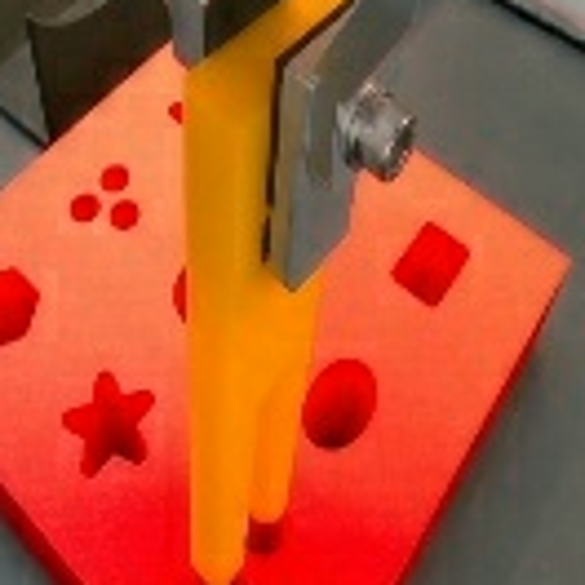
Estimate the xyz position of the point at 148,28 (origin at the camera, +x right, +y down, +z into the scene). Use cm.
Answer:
(-9.2, -12.5, 44.0)

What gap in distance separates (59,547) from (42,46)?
21.8cm

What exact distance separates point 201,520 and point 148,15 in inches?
11.88

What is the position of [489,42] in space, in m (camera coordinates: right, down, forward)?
(0.134, -0.129, 0.500)

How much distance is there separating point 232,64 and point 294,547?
168 millimetres

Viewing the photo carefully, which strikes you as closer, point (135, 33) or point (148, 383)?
point (148, 383)

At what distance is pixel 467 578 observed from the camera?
0.307 m

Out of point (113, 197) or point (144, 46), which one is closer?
point (113, 197)

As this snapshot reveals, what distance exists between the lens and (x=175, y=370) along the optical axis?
29.0 centimetres

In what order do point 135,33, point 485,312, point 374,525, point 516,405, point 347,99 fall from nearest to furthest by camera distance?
point 347,99 → point 374,525 → point 485,312 → point 516,405 → point 135,33

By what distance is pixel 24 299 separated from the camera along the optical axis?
0.316 meters

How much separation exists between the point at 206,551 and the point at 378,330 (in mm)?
125

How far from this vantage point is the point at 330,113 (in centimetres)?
10.9

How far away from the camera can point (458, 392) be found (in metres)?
0.297

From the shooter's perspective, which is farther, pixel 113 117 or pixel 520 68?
pixel 520 68

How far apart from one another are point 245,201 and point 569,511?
25.8 cm

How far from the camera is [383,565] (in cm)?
25.6

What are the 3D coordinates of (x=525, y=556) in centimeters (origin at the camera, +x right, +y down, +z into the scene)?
(10.3, 8.8, 31.5)

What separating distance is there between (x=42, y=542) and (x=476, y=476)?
0.197 metres

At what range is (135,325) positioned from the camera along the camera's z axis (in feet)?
0.982

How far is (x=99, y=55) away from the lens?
0.410 metres

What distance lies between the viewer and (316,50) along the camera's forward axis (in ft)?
0.367

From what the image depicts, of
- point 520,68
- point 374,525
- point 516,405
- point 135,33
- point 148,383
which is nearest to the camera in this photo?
point 374,525
